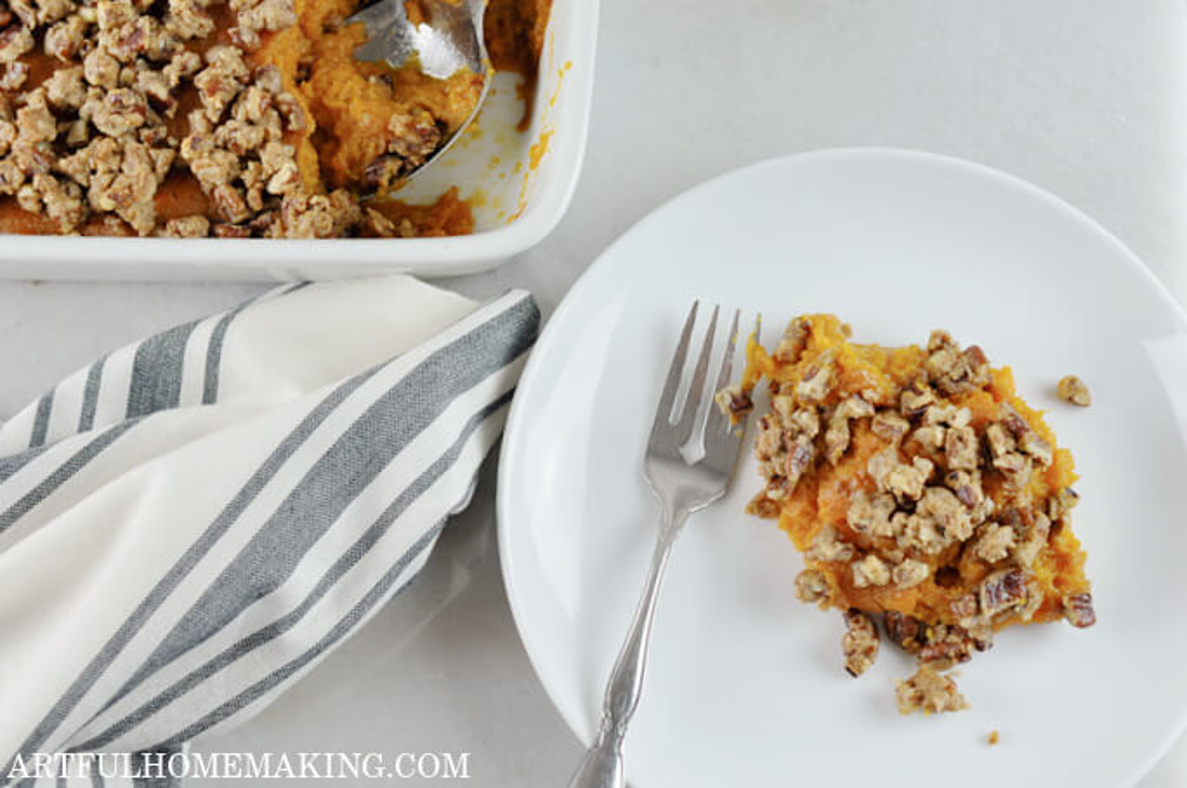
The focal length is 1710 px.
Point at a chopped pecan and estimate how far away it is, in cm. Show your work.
Location: (929, 693)
Opposite edges: (896, 689), (964, 696)
Span in the image = √((964 − 896)² + (696 − 689)²) = 68 px
True span ≈ 2.2 cm
Distance from the camera = focal length × true span / span in the image = 1710 × 2.2 / 68 = 55.3 cm
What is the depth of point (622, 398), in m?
0.578
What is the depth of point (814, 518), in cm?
55.6
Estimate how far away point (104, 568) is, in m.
0.533
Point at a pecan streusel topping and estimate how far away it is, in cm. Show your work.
Location: (913, 495)
Opposite edges: (785, 332), (1014, 623)
Span in the image = √((1014 − 785)² + (623 − 332)²) = 370 px
True span ≈ 11.8 cm
Distance from the camera = focal length × true span / span in the image = 1710 × 11.8 / 370 = 54.5 cm
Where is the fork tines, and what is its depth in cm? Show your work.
Location: (688, 415)
Opposite edges: (677, 452), (715, 308)
Span in the image = √((715 − 677)² + (452 − 308)²) = 149 px
True span ≈ 5.0 cm
Distance from the camera = focal length × true span / span in the image = 1710 × 5.0 / 149 = 57.4 cm
